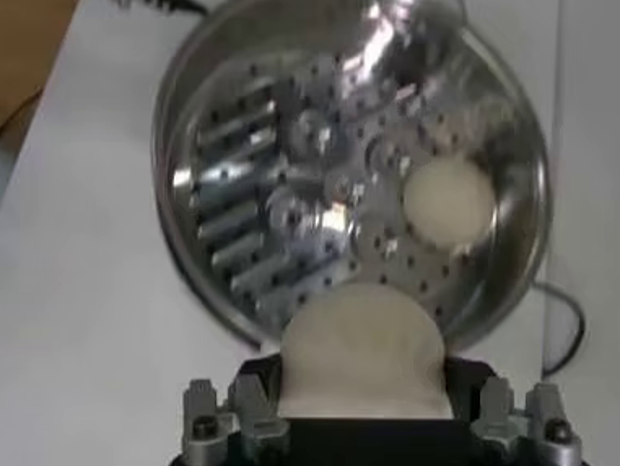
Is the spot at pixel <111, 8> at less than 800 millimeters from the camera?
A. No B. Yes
B
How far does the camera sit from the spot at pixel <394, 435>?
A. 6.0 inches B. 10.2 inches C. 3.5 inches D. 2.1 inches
A
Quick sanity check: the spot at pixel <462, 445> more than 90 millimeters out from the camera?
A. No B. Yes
B
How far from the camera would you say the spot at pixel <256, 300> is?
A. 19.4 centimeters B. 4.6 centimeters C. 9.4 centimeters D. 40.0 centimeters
D
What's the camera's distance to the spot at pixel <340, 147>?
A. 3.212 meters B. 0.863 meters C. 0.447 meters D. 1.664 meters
C
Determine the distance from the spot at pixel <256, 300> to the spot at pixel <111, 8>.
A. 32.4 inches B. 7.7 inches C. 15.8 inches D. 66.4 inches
C
